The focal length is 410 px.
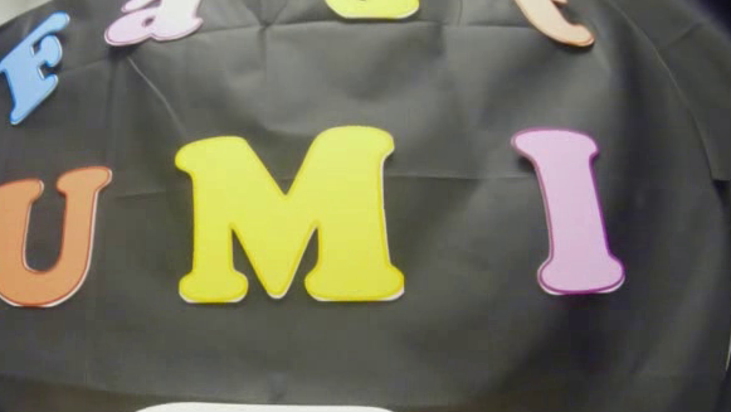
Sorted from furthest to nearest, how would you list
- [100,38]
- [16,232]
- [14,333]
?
[100,38]
[16,232]
[14,333]

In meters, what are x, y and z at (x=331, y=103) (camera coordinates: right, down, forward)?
(-0.045, -0.196, 0.664)

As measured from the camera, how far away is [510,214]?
24.00 inches

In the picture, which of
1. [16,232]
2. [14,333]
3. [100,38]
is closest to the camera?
[14,333]

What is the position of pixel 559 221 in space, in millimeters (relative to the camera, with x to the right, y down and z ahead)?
(312, 3, 591)

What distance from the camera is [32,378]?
1.597 ft

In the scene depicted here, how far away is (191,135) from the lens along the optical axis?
2.097 ft

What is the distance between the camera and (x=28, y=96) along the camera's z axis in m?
0.68

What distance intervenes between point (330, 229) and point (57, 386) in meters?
0.59

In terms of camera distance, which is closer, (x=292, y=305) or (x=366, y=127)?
(x=292, y=305)

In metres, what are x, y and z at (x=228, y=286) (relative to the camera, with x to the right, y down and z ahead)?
(-0.208, 0.137, 0.571)

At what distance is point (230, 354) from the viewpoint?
541mm

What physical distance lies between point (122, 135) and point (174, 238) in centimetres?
26.6

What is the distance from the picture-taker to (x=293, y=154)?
24.87 inches

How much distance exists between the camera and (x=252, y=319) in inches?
22.03

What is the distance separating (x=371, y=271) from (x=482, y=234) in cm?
18.5

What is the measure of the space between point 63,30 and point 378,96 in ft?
2.69

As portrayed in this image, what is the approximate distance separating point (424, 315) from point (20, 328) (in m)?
0.74

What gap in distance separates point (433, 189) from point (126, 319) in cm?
55.2

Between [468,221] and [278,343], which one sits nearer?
[278,343]

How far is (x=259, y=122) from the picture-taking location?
25.41 inches

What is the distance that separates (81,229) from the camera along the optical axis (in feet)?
1.92
